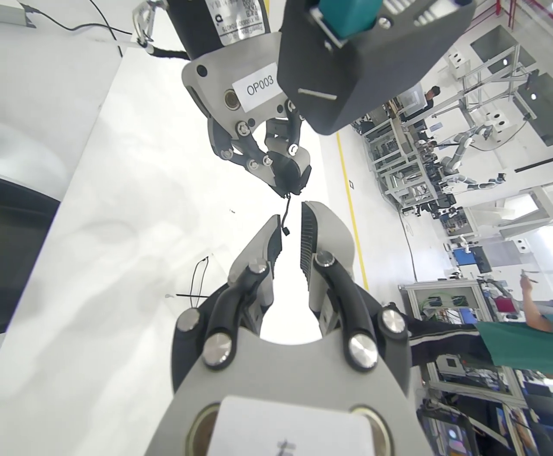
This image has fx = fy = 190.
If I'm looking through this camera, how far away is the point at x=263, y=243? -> 98 millimeters.
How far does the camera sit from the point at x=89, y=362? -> 195 millimeters.
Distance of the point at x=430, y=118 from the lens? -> 4201 millimeters.
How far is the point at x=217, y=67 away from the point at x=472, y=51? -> 7014 millimeters.
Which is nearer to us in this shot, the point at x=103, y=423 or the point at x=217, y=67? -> The point at x=217, y=67.
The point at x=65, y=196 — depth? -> 218 millimeters.
